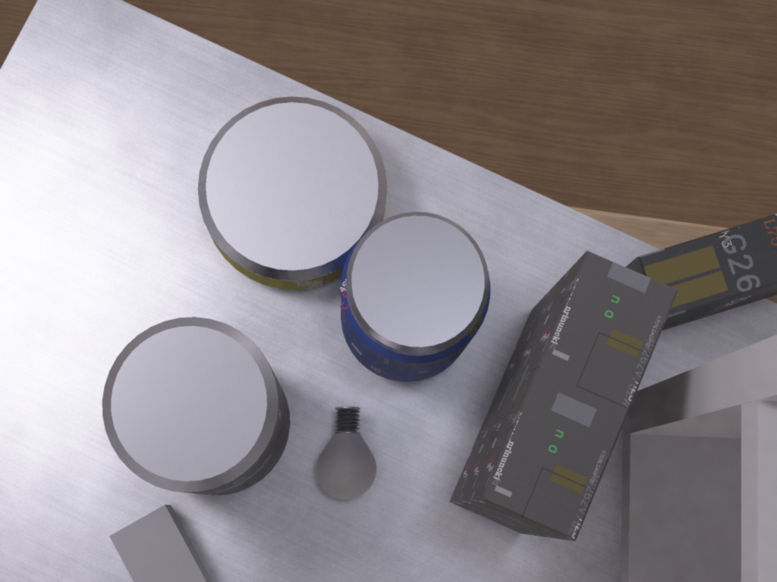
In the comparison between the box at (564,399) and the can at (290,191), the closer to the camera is the box.
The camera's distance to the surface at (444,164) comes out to 0.66 m.
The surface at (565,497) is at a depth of 0.49 m.
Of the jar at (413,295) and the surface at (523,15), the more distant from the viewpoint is the surface at (523,15).
